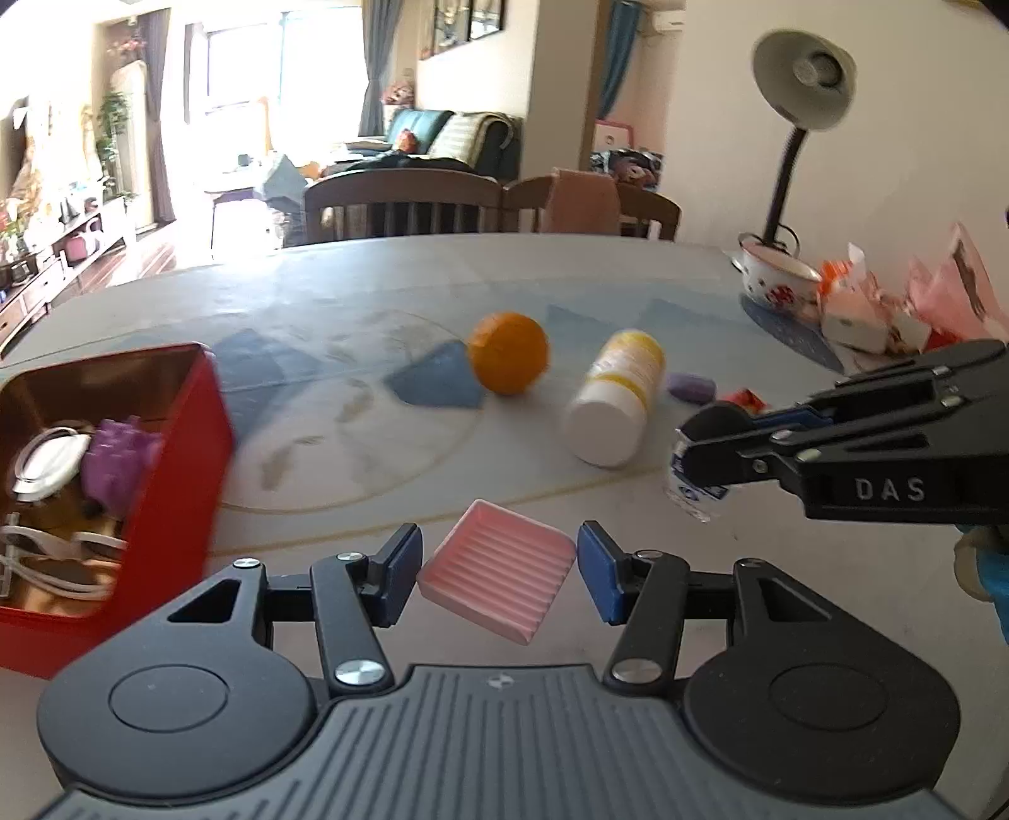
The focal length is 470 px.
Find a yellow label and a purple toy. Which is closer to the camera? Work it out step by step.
Yellow label: at (630, 362), depth ≈ 28.8 cm
Purple toy: at (117, 461), depth ≈ 17.5 cm
Comparison: 17.5 < 28.8
Closer: purple toy
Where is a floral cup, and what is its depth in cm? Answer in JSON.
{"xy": [776, 278], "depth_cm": 48.6}
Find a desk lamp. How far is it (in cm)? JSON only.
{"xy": [801, 82], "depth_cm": 38.9}
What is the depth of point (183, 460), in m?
0.19
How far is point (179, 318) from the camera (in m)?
0.39
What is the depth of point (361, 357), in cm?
35.1
